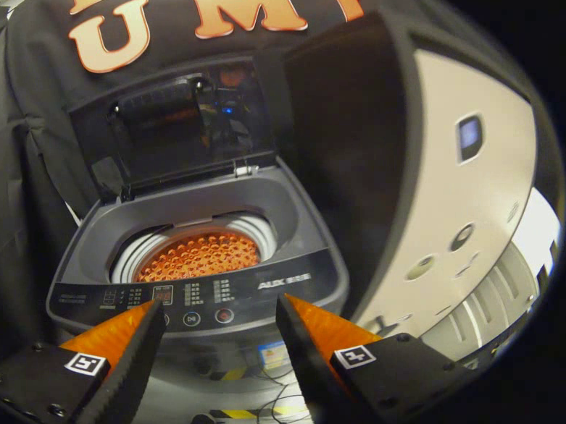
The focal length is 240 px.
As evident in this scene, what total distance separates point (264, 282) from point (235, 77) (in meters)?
0.36

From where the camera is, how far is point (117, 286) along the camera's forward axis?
0.703 ft

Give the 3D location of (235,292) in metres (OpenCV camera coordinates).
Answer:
(-0.044, 0.092, 0.220)

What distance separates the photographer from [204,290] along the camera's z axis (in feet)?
0.72

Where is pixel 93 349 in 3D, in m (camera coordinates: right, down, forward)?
(-0.075, 0.072, 0.061)

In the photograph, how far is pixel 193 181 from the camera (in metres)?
0.41

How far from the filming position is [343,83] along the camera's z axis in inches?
8.69

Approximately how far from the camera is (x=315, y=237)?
0.927ft

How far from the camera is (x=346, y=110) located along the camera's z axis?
0.24 m

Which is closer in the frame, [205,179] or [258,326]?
[258,326]

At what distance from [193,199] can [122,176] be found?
5.88 inches

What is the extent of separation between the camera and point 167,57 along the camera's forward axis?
50.1cm

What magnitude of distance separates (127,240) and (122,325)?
1.190ft

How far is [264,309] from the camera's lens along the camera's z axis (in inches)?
8.10

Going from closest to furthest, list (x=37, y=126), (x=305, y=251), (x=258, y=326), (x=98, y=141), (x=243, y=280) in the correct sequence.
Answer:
(x=258, y=326)
(x=243, y=280)
(x=305, y=251)
(x=98, y=141)
(x=37, y=126)

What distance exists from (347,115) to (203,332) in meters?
0.29

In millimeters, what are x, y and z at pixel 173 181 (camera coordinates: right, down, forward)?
(-198, -65, 399)

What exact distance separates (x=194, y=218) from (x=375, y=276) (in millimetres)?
328

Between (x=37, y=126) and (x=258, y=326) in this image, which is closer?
(x=258, y=326)

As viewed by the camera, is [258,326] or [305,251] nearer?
[258,326]

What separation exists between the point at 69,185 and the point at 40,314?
57.1cm

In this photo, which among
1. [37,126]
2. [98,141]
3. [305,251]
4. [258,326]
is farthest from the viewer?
[37,126]

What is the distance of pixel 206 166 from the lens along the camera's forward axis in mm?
406
